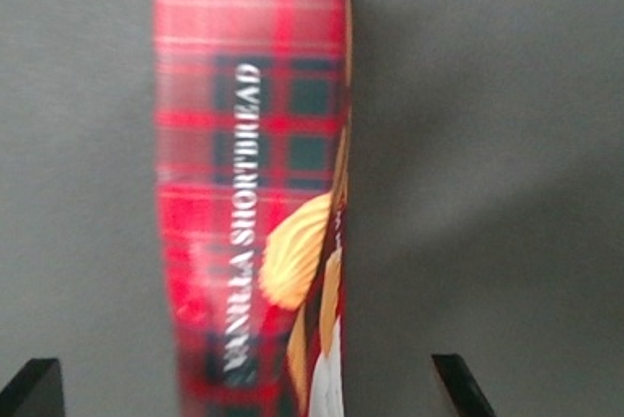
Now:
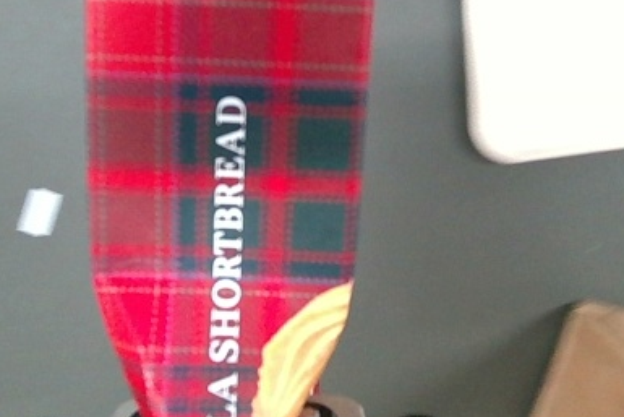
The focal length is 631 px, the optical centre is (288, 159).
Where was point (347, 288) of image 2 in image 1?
moved
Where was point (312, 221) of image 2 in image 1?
moved
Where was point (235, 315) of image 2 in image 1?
moved
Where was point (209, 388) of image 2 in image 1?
moved
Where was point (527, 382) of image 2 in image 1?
out of view
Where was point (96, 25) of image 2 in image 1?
moved
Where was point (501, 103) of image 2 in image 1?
out of view
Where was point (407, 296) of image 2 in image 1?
out of view
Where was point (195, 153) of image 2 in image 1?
moved
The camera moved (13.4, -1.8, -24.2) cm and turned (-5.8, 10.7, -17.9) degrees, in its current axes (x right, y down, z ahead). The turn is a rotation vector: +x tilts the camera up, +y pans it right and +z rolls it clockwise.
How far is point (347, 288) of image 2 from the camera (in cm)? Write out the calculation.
Match in image 1: it moved, so can't triangulate
Depth by eye ≈ 9.6 cm
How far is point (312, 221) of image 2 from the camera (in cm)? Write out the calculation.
Match in image 1: it moved, so can't triangulate
Depth by eye ≈ 9.1 cm
